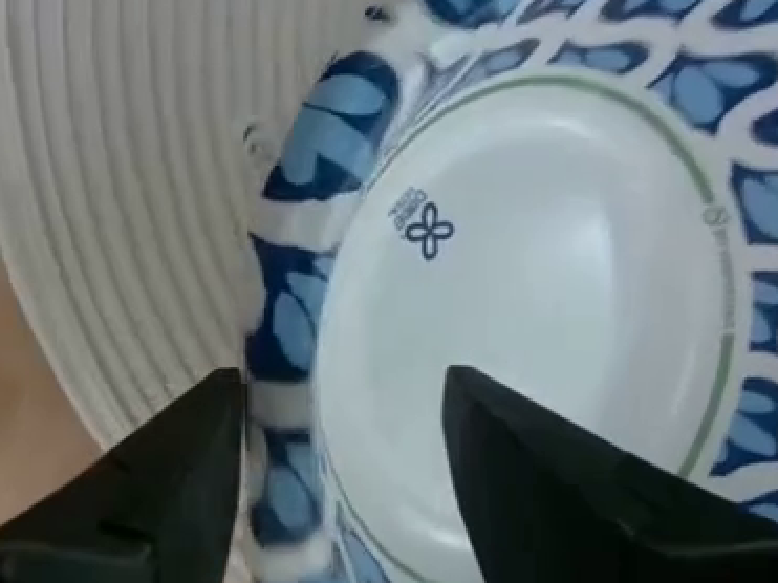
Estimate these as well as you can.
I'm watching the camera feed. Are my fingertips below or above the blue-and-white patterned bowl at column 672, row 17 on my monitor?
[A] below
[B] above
[A]
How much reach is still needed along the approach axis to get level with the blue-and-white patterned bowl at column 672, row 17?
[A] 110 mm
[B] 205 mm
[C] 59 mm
[C]
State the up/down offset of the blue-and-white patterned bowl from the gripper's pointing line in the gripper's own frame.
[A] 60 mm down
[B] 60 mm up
[B]
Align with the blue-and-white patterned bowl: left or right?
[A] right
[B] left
[A]
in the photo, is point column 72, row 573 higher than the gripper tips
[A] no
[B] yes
[A]
